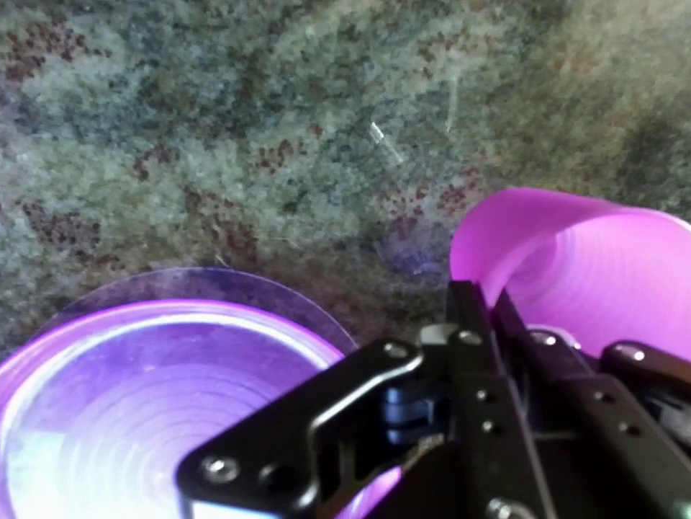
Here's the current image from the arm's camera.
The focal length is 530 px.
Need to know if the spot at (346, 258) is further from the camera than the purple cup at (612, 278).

Yes.

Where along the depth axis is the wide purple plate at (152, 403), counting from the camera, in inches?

Roughly 9.2 in.

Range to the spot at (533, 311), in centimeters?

Roughly 22.8 cm.

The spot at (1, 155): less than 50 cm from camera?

Yes.

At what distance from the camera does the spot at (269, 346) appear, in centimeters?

Roughly 23.5 cm.

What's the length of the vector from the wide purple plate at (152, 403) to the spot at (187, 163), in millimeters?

Roughly 104 mm.

